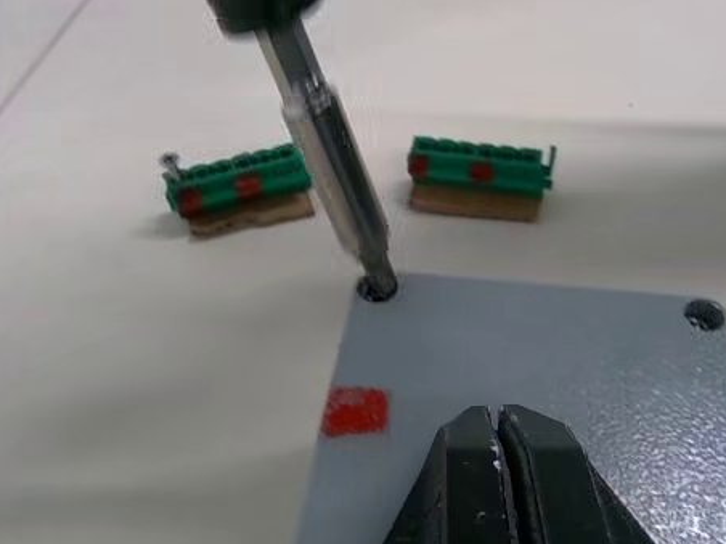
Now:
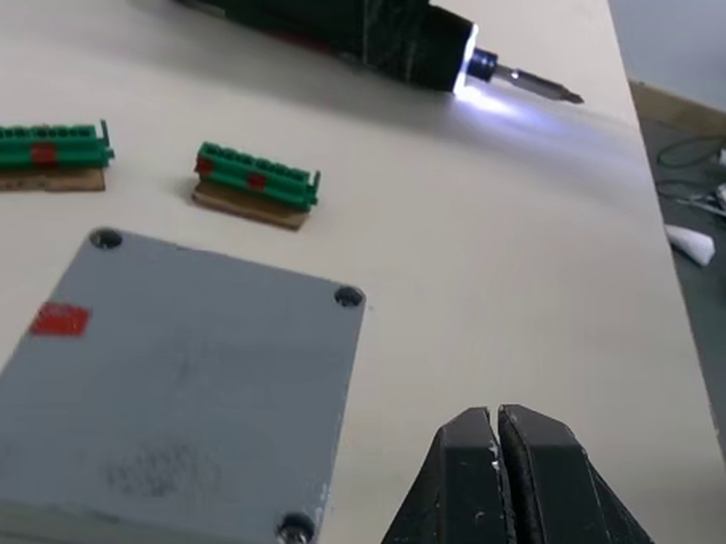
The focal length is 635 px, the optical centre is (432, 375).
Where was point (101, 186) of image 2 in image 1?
[311, 211]
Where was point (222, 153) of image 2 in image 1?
[437, 146]
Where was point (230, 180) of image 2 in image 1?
[451, 177]
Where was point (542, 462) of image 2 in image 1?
on the gripper
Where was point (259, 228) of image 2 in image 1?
[491, 228]
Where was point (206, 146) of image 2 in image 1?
[418, 141]
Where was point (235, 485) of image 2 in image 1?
out of view
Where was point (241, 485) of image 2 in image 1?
out of view
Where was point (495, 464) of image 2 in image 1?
on the gripper
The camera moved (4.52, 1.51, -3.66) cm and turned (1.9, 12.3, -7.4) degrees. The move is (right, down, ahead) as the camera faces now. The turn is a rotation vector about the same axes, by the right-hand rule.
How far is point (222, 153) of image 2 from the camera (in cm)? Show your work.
Match in image 1: (437, 146)
Lens distortion: small
Corrected for the turn = (437, 146) rotated by (-1.9, -12.3, 7.4) degrees = (329, 160)
Shift in x = 329 - 222 = 107 px
Pixels from centre = 329 - 432 = -103 px
Depth = (focal length * move right - pixels from centre * move ahead) / shift = (635 * 4.52 - (-103) * (-3.66)) / 107 = (2870.2 - 376.98) / 107 = 2493.22 / 107 = 23.3 cm
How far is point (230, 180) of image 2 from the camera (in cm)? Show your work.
Match in image 1: (451, 177)
Lens distortion: small
Corrected for the turn = (451, 177) rotated by (-1.9, -12.3, 7.4) degrees = (339, 193)
Shift in x = 339 - 230 = 109 px
Pixels from centre = 339 - 432 = -93 px
Depth = (focal length * move right - pixels from centre * move ahead) / shift = (635 * 4.52 - (-93) * (-3.66)) / 109 = (2870.2 - 340.38) / 109 = 2529.82 / 109 = 23.2 cm
